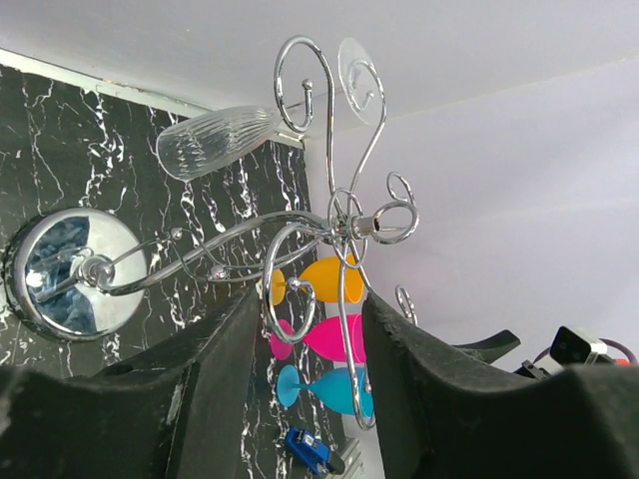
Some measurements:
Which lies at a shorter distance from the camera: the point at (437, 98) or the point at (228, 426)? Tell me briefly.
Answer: The nearer one is the point at (228, 426).
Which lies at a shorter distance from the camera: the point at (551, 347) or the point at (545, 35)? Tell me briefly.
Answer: The nearer one is the point at (551, 347).
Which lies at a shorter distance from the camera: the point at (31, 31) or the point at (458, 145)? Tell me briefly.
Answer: The nearer one is the point at (31, 31).
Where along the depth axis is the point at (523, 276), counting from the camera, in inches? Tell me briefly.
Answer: About 29 inches from the camera.
